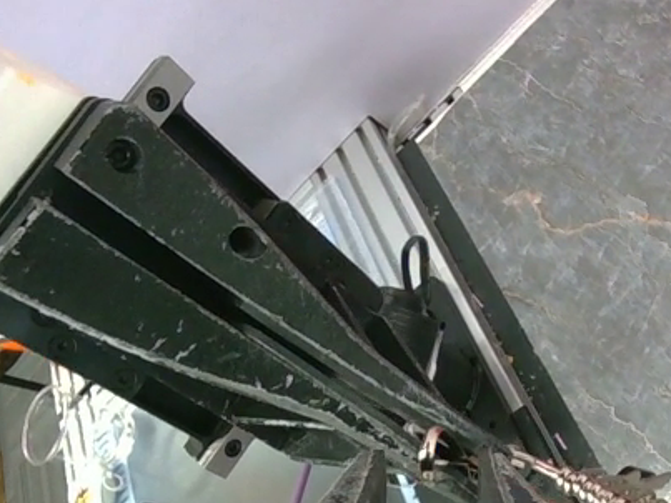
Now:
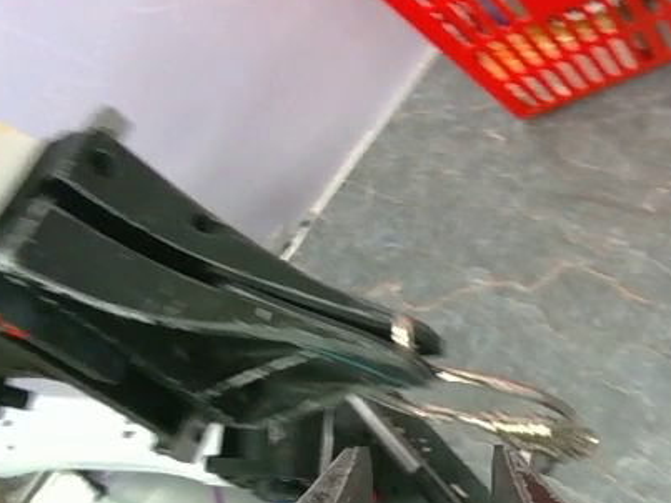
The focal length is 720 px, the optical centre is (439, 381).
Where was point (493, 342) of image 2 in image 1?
[634, 289]
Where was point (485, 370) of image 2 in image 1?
[616, 319]
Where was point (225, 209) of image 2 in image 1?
[365, 70]
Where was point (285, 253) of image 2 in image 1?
[421, 132]
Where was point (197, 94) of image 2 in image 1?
out of view
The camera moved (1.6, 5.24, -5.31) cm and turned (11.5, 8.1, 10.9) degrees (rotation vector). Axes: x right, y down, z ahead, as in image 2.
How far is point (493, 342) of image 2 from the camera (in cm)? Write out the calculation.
Match in image 1: (634, 289)
Lens distortion: small
With the camera's turn undone = (634, 289) rotated by (-11.5, -8.1, -10.9) degrees = (521, 409)
Parallax in y = 409 - 342 = 67 px
Pixels from centre = 409 - 381 = 28 px
Depth = (focal length × move down - pixels from centre × move ahead) / parallax = (720 × 5.24 - 28 × (-5.31)) / 67 = (3772.8 - (-148.68)) / 67 = 3921.48 / 67 = 58.5 cm
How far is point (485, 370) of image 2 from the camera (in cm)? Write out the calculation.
Match in image 1: (616, 319)
Lens distortion: small
With the camera's turn undone = (616, 319) rotated by (-11.5, -8.1, -10.9) degrees = (510, 441)
Parallax in y = 441 - 370 = 71 px
Pixels from centre = 441 - 381 = 60 px
Depth = (focal length × move down - pixels from centre × move ahead) / parallax = (720 × 5.24 - 60 × (-5.31)) / 71 = (3772.8 - (-318.6)) / 71 = 4091.4 / 71 = 57.6 cm
